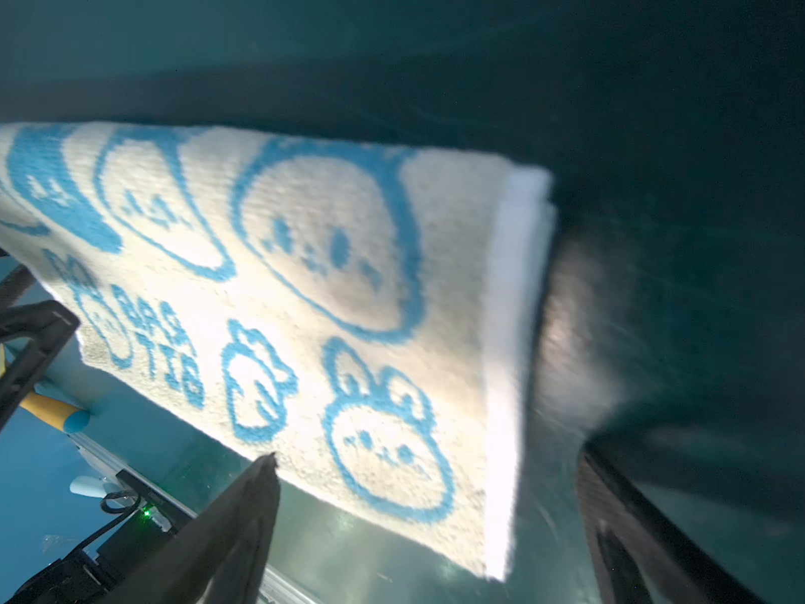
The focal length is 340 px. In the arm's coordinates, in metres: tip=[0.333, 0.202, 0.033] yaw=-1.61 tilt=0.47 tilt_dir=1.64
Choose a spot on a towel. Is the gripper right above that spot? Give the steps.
Towel: pixel (301, 286)
Going straight down, the gripper lands at: (433, 441)
Gap right in the image ≈ -0.042 m
Gap up in the image ≈ 0.041 m
Image right, in the arm's axes = (cos(yaw), sin(yaw)) = (cos(-1.61), sin(-1.61)) = (-0.039, -0.999)
Image up, in the arm's axes = (-sin(yaw), cos(yaw)) = (0.999, -0.039)
Move = gap right × image right + gap up × image up = -0.042 × (-0.039, -0.999) + 0.041 × (0.999, -0.039) = (0.043, 0.040) m
Goal = tip + move = (0.333, 0.202) + (0.043, 0.040) = (0.376, 0.242) m
Length of the move = √(0.043² + 0.040²) = 0.059 m
Lined up (within 0.02 m)? 0.059 ≥ 0.02, so no
